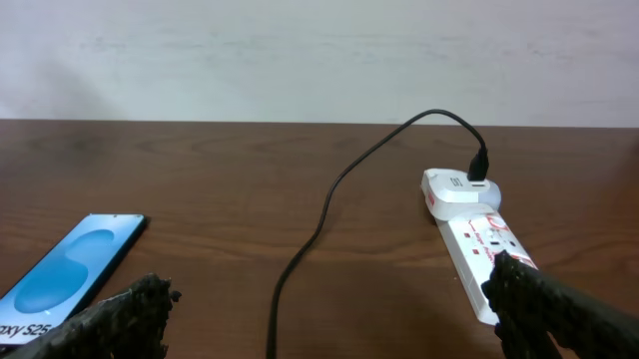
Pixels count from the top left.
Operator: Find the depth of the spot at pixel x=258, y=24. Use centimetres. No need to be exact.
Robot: Approx. 53 cm
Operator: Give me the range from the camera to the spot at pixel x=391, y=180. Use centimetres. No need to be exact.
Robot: Approx. 45 cm
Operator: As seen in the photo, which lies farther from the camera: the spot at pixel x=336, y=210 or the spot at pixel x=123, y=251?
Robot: The spot at pixel x=336, y=210
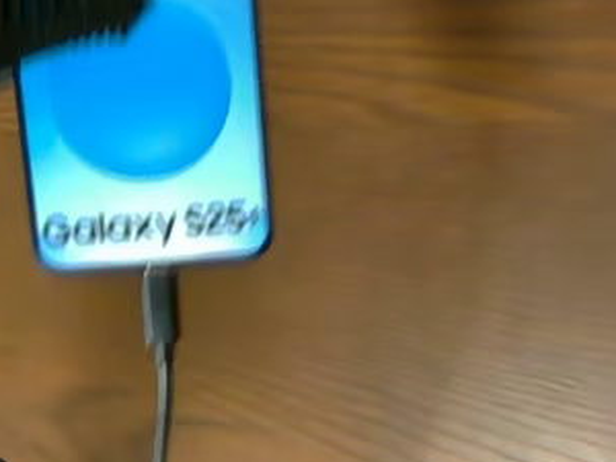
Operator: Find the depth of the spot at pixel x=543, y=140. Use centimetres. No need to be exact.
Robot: Approx. 31 cm
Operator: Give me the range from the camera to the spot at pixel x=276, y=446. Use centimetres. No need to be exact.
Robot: Approx. 39 cm
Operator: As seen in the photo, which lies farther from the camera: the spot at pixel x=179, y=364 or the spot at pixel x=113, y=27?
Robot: The spot at pixel x=179, y=364
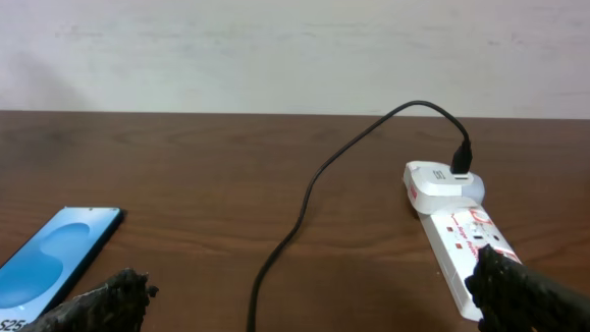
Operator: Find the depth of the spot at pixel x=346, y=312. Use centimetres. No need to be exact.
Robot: Approx. 27 cm
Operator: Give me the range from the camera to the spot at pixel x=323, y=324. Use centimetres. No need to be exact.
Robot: Approx. 26 cm
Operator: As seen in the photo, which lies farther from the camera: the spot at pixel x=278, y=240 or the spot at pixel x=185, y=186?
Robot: The spot at pixel x=185, y=186
